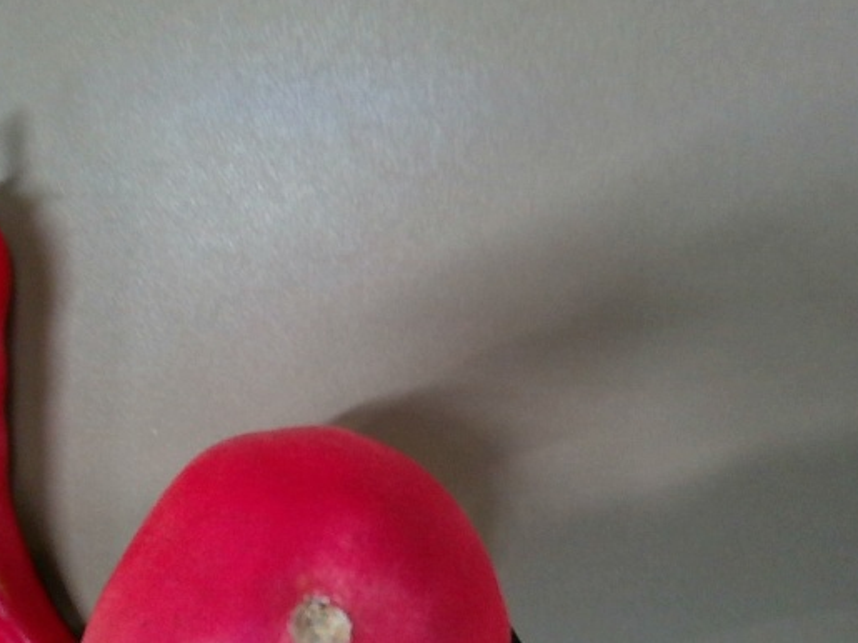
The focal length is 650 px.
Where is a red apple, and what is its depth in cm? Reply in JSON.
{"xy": [295, 623], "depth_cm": 9.3}
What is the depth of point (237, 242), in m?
0.151
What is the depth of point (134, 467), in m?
0.174
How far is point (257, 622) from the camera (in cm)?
9.3
